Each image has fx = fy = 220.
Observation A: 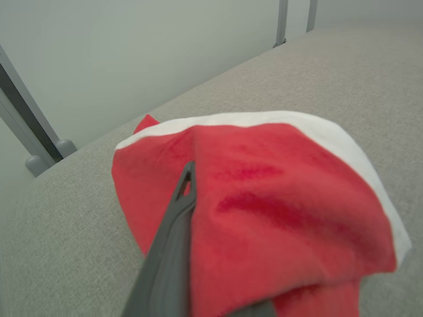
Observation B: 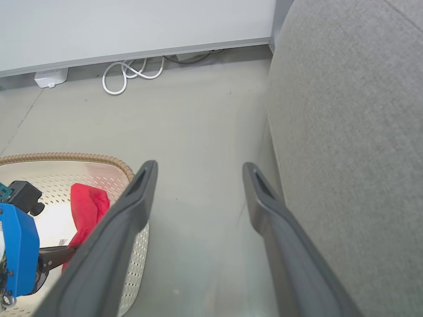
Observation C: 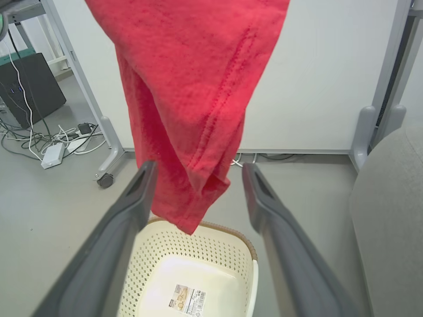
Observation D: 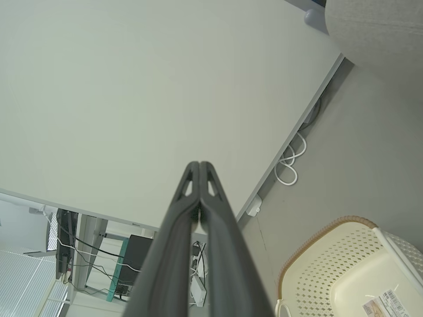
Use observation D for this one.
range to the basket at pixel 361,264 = 48.5 cm
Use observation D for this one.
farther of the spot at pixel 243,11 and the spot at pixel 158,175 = the spot at pixel 158,175
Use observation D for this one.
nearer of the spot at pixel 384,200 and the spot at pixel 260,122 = the spot at pixel 384,200
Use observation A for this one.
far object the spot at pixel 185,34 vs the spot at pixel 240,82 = the spot at pixel 185,34
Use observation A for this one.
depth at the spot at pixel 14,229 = 23.7 cm
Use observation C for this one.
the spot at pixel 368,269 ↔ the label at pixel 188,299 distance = 38.1 cm
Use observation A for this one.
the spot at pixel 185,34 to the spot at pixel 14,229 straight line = 66.5 cm
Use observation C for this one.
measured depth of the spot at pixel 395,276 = 29.9 cm
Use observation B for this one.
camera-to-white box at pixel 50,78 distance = 65.2 cm
